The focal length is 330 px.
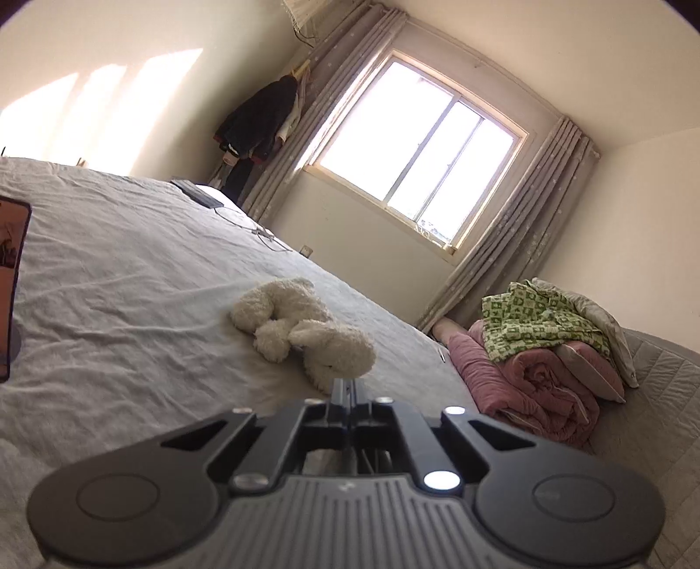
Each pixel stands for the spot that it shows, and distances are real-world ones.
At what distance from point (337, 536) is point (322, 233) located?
2.60m

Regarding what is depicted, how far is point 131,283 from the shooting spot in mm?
448

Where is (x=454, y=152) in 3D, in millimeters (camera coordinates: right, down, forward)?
(920, -1319, 2443)

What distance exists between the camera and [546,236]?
2256 mm

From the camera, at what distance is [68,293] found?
0.32 m

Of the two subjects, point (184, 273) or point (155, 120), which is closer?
point (184, 273)

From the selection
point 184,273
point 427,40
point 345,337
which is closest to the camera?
point 345,337

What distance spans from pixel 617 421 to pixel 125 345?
4.679 ft

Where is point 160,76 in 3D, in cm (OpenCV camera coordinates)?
(-102.1, -127.7, 124.6)

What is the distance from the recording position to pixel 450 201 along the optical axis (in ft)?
8.37

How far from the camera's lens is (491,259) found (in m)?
2.29

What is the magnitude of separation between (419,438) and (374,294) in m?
2.52

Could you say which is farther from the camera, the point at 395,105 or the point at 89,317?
the point at 395,105

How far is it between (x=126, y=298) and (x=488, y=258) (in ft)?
7.84

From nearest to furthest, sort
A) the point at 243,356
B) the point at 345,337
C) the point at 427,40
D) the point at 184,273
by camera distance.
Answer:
the point at 243,356 → the point at 345,337 → the point at 184,273 → the point at 427,40

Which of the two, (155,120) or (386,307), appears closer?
(155,120)

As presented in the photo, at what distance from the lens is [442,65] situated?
7.057 feet

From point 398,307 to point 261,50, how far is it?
2.27m

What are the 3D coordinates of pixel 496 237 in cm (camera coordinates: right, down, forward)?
(115.1, -53.6, 226.9)

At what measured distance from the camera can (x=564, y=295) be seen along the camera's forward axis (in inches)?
43.55

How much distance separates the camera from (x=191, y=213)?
3.340ft

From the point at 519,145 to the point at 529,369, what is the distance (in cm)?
222.5

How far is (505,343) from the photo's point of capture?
1041 mm
